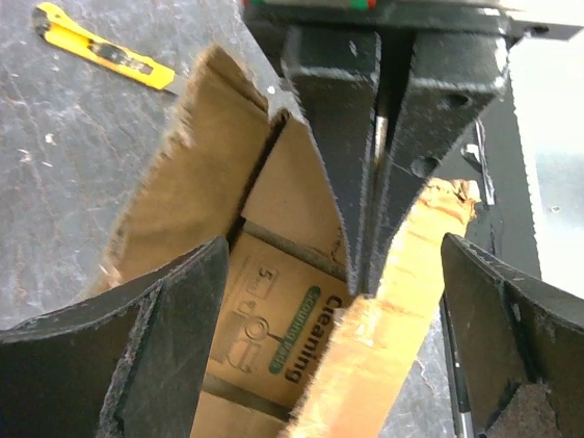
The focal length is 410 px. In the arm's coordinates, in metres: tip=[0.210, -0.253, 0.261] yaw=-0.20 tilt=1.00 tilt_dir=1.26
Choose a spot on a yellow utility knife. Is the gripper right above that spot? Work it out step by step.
Yellow utility knife: pixel (52, 24)
Where the gripper would land: (316, 244)
Gap right in the picture ≈ -0.221 m
Gap up in the picture ≈ 0.196 m
Picture right, in the arm's axes = (cos(yaw), sin(yaw)) = (cos(-0.20), sin(-0.20)) = (0.980, -0.199)
Picture up, in the arm's axes = (-sin(yaw), cos(yaw)) = (0.199, 0.980)
Move = gap right * picture right + gap up * picture up = -0.221 * (0.980, -0.199) + 0.196 * (0.199, 0.980) = (-0.178, 0.236) m
Goal = tip + move = (0.210, -0.253) + (-0.178, 0.236) = (0.032, -0.017) m
Distance to move = sqrt((-0.178)^2 + 0.236^2) = 0.296 m
Lined up (within 0.02 m)? 0.296 >= 0.02, so no
